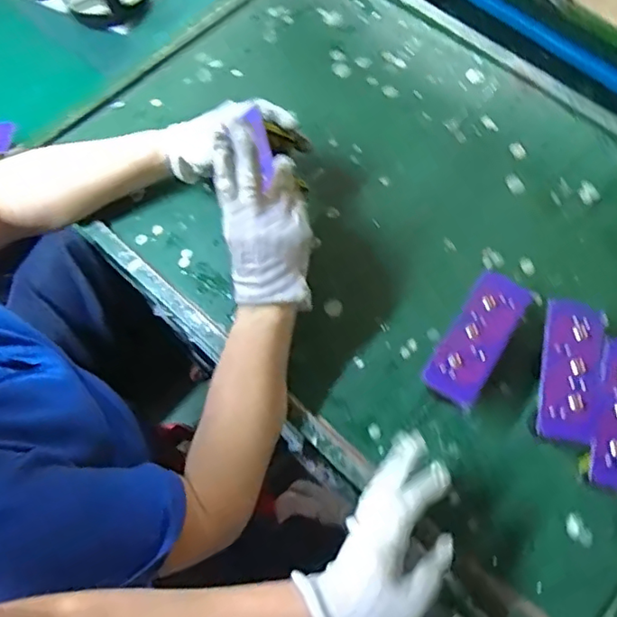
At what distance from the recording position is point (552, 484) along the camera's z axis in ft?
1.688

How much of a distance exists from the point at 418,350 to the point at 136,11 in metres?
0.781

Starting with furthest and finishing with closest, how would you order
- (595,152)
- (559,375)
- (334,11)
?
(334,11) > (595,152) > (559,375)

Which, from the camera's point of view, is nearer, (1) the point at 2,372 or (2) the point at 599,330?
(2) the point at 599,330

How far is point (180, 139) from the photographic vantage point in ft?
2.137

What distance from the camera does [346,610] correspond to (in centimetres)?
42.1

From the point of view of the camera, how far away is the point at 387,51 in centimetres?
75.0

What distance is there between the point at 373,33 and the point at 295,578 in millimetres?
697

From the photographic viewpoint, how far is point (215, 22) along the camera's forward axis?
31.67 inches

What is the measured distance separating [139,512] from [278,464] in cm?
72.0

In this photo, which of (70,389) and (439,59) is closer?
(70,389)

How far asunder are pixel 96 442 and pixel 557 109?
653 mm

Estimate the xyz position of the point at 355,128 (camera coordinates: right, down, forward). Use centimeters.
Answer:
(6.4, -23.0, 70.6)

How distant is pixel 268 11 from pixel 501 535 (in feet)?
2.415

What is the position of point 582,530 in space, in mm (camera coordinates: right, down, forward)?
(261, 212, 500)

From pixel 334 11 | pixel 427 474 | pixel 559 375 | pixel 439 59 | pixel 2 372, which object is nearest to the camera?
pixel 427 474

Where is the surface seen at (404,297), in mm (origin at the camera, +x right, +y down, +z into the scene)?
(111, -12, 616)

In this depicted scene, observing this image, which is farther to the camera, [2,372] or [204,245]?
[204,245]

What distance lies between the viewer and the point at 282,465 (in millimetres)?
1191

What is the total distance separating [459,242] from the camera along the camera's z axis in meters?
0.625

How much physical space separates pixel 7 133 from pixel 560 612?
89.6cm

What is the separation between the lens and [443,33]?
0.774 metres

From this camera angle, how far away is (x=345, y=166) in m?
0.688
